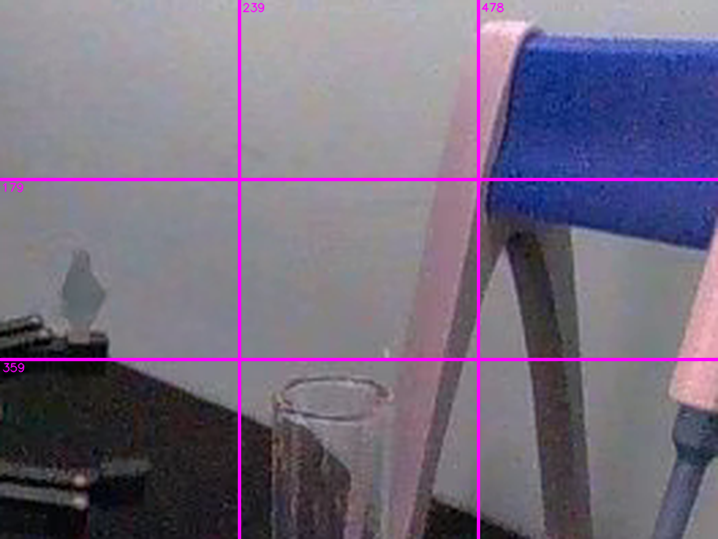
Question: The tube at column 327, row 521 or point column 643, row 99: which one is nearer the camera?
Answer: tube at column 327, row 521

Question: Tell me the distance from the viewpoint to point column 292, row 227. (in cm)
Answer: 68.4

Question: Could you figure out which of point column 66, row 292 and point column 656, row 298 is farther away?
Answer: point column 66, row 292

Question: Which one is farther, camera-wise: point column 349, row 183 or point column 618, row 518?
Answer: point column 349, row 183

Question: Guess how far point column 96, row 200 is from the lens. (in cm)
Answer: 83.5

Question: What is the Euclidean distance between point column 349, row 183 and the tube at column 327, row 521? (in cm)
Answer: 51.3

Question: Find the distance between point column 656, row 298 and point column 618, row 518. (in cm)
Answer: 11.7

